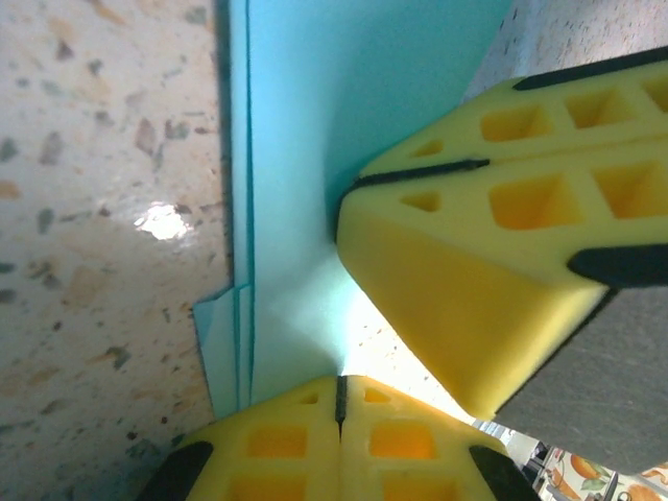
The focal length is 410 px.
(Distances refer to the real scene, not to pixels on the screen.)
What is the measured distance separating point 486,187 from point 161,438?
0.203 feet

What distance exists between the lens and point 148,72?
42 millimetres

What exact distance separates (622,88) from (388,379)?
90 millimetres

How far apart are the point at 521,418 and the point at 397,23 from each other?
66mm

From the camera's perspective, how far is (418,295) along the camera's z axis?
0.061 metres

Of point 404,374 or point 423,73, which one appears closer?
point 423,73

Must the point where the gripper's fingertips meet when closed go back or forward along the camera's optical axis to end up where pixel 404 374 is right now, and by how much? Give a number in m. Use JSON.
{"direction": "forward", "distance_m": 0.035}

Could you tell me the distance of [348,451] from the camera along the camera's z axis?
0.200 ft

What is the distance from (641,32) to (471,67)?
0.174 metres

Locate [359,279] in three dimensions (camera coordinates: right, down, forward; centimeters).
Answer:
(0.4, 0.5, 7.1)

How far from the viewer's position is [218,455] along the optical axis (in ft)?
0.198

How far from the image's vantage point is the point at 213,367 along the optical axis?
0.064 m

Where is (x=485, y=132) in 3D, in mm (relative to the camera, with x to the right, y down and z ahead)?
(27, -21, 72)

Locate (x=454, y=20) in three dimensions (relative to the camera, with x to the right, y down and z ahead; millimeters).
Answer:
(23, -44, 77)

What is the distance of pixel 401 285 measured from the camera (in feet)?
0.208

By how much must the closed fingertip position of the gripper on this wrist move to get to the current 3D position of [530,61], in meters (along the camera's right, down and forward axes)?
(0.053, -0.087, 0.018)

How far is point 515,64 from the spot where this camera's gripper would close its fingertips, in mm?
95

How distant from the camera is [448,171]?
0.063 metres

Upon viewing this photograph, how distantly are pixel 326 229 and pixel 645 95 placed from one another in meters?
0.054

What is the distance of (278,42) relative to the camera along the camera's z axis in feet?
0.166

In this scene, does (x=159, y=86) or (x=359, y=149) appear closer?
(x=159, y=86)

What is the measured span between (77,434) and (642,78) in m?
0.097

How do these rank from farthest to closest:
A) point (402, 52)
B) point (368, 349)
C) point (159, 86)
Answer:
point (368, 349)
point (402, 52)
point (159, 86)

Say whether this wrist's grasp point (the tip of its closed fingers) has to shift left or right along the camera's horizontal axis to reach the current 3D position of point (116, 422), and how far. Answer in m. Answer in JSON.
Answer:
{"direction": "left", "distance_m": 0.031}

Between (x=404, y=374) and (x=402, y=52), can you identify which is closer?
(x=402, y=52)

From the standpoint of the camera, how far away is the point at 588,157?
0.184 ft

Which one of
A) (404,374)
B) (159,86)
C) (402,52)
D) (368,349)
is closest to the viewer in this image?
(159,86)
